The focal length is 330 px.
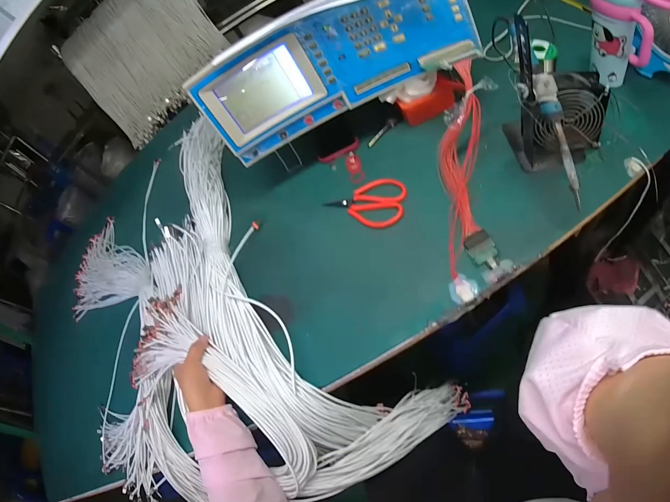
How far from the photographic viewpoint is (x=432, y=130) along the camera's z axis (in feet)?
1.669

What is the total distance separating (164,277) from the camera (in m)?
0.586

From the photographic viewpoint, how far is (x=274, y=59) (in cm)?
40.2

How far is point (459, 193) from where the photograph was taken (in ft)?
1.369

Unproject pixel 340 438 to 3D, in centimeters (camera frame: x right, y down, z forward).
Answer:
(0.1, 25.5, 40.2)

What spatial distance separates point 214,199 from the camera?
60.0cm

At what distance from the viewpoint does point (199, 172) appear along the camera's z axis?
644 mm

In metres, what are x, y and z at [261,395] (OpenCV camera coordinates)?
(-0.095, 0.178, 0.381)

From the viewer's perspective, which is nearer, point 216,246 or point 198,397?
point 198,397

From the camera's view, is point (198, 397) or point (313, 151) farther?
point (313, 151)

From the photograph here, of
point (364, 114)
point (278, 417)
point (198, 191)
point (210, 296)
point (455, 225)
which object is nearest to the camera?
point (278, 417)

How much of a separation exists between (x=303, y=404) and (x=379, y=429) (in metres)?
0.142

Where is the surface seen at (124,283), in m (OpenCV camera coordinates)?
(-0.487, 0.067, 0.652)

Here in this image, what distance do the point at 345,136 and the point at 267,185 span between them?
0.557ft

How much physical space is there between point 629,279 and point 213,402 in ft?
3.951

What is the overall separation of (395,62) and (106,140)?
2772mm

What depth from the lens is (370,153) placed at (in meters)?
0.532

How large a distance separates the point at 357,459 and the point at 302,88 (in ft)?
1.774

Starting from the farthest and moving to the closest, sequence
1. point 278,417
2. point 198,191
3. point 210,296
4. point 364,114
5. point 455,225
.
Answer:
point 198,191
point 364,114
point 210,296
point 455,225
point 278,417

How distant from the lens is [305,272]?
19.04 inches

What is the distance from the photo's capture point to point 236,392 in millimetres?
386

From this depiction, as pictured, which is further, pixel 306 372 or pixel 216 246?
pixel 216 246

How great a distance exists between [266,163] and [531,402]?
600 mm
